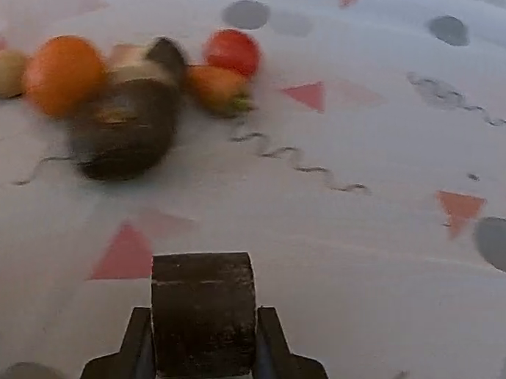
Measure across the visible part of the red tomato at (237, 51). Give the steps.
True size ≈ 2.8 cm
Endpoints: (207, 41), (260, 60)
Size in pixels = √((260 - 207)² + (60 - 41)²) = 56 px
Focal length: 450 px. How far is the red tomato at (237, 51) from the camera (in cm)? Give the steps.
Distance = focal length × true size / size in pixels = 450 × 2.8 / 56 = 22.5 cm
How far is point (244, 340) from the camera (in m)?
0.112
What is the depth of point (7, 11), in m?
0.273
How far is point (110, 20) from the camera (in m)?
0.271
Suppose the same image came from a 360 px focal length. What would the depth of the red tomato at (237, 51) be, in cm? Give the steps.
Distance = focal length × true size / size in pixels = 360 × 2.8 / 56 = 18.0 cm
